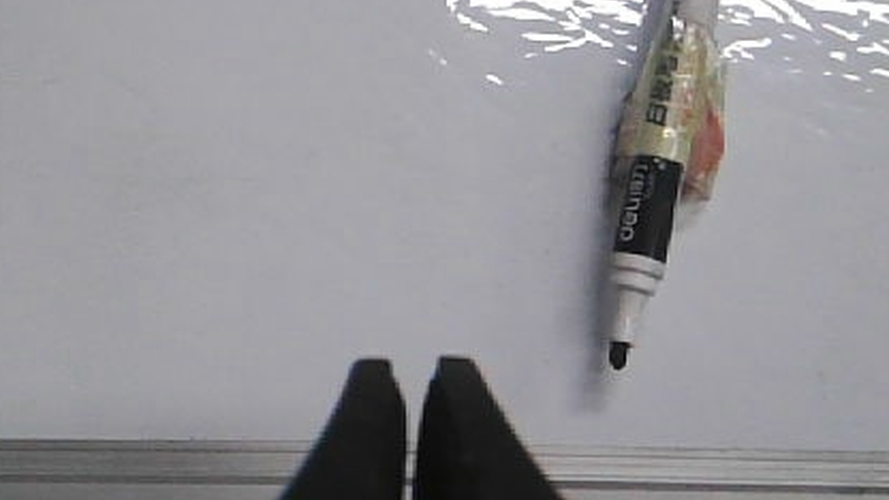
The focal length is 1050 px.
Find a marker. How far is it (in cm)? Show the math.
Position in the image: (663, 146)
Edge pixels: (622, 124), (690, 142)
Size in pixels = √((690 − 622)² + (142 − 124)²) = 70 px
Actual size ≈ 2.0 cm
Depth = focal length × actual size / size in pixels = 1050 × 2.0 / 70 = 30.0 cm
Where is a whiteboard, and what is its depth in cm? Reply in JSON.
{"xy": [52, 92], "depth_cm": 30.8}
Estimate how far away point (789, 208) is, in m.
0.306
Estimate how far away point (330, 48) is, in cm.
31.6
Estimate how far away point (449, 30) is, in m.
0.320
